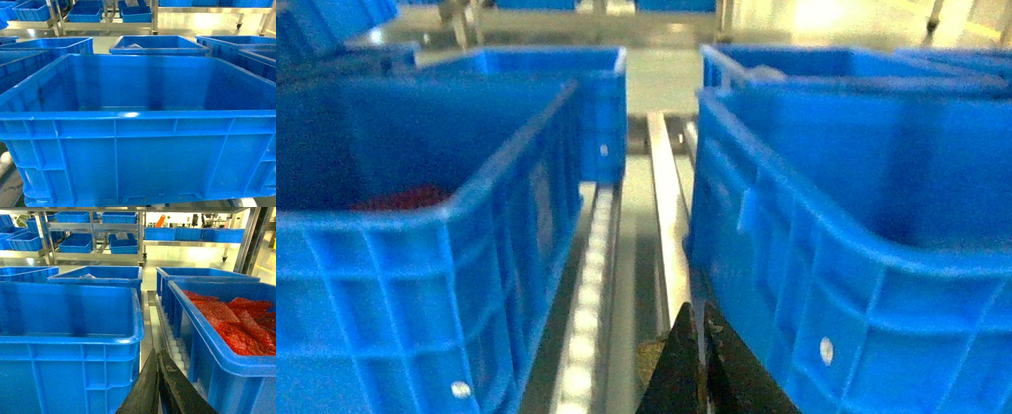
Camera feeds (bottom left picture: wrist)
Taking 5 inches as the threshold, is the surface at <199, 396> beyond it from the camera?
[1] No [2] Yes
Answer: 1
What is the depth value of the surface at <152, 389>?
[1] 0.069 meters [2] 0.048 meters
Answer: 1
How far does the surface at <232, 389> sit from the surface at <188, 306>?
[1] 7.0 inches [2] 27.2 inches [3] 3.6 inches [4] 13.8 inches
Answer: 1
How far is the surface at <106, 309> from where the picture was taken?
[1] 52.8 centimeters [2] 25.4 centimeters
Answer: 1
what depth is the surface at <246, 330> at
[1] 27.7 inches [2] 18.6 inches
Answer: 2
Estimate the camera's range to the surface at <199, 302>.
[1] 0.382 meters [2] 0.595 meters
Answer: 2
